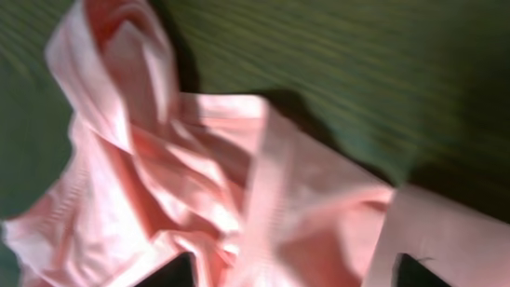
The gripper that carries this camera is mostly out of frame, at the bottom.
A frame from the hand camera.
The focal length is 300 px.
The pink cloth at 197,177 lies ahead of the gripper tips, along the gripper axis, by 96 millimeters.
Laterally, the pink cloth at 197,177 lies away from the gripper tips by 61 millimeters to the left.
